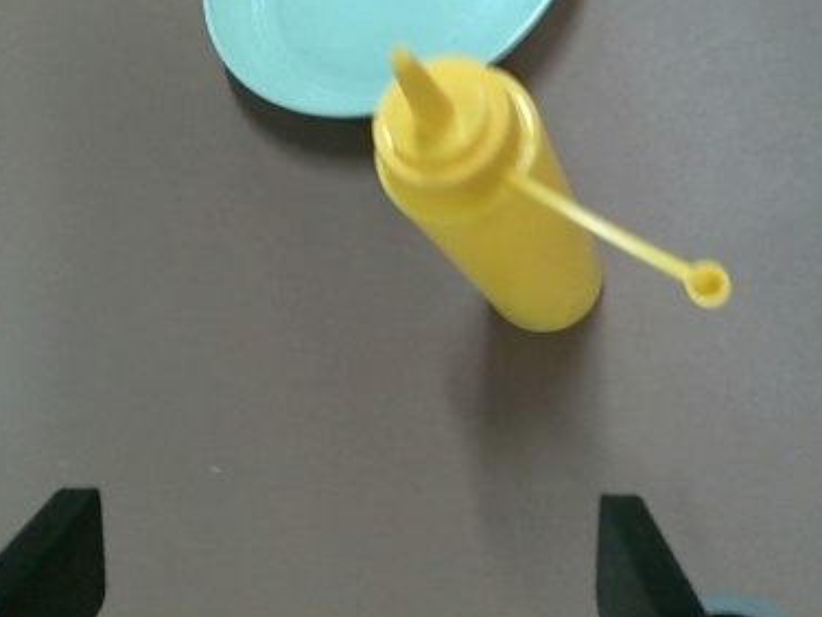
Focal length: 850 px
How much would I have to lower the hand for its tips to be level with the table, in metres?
0.176 m

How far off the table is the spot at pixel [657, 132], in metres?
0.000 m

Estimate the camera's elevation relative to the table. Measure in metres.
0.337 m

